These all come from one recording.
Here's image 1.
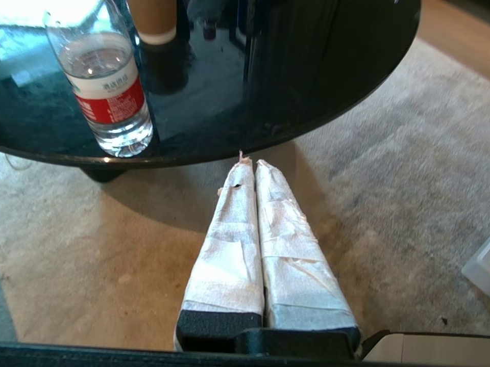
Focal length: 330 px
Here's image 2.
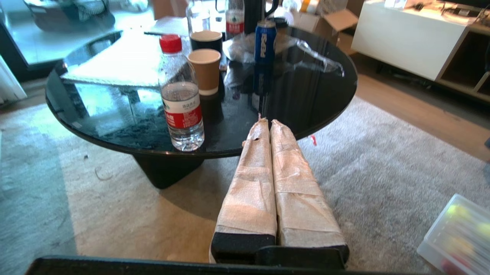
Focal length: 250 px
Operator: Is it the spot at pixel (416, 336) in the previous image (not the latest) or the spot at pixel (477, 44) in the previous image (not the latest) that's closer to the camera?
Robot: The spot at pixel (416, 336) in the previous image (not the latest) and the spot at pixel (477, 44) in the previous image (not the latest) differ in depth, and the closer of them is the spot at pixel (416, 336) in the previous image (not the latest).
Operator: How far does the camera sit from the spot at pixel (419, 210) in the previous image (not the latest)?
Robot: Looking through the camera, the spot at pixel (419, 210) in the previous image (not the latest) is about 88.0cm away.
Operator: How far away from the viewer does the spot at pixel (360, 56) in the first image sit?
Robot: Relative to the camera, the spot at pixel (360, 56) in the first image sits at a depth of 49.8cm.
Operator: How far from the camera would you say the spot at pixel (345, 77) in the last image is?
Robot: Relative to the camera, the spot at pixel (345, 77) in the last image sits at a depth of 72.7cm.
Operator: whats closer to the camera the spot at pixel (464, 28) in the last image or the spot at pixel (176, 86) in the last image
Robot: Looking at the spot at pixel (464, 28) in the last image and the spot at pixel (176, 86) in the last image, what sits nearer the lens is the spot at pixel (176, 86) in the last image.
